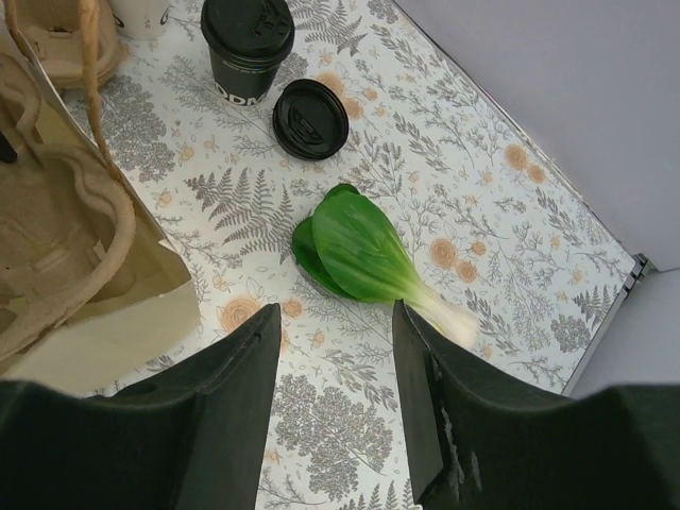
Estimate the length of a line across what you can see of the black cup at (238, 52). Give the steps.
Actual size: about 7.5 cm
Endpoints: (210, 52), (289, 52)
Apparent size = 289 - 210 = 79 px
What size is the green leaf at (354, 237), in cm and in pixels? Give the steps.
Actual size: about 12.7 cm
Endpoints: (334, 197), (387, 303)
Apparent size = sqrt((387 - 334)^2 + (303 - 197)^2) = 119 px
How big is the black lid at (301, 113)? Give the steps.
Actual size: about 9.1 cm
Endpoints: (281, 93), (338, 150)
Apparent size = sqrt((338 - 281)^2 + (150 - 93)^2) = 81 px
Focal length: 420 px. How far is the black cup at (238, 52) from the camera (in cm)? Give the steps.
Distance from the camera = focal length * actual size / apparent size = 420 * 7.5 / 79 = 39.9 cm
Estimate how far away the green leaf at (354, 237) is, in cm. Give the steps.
Distance from the camera = focal length * actual size / apparent size = 420 * 12.7 / 119 = 44.8 cm
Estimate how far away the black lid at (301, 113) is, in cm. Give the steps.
Distance from the camera = focal length * actual size / apparent size = 420 * 9.1 / 81 = 47.2 cm
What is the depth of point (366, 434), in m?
0.463
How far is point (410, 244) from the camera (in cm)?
52.9
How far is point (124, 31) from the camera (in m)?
0.465
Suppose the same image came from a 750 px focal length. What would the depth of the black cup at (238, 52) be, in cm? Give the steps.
Distance from the camera = focal length * actual size / apparent size = 750 * 7.5 / 79 = 71.2 cm
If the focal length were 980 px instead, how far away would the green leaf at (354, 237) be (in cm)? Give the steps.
Distance from the camera = focal length * actual size / apparent size = 980 * 12.7 / 119 = 104.6 cm
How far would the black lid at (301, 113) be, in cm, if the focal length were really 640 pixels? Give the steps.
Distance from the camera = focal length * actual size / apparent size = 640 * 9.1 / 81 = 71.9 cm
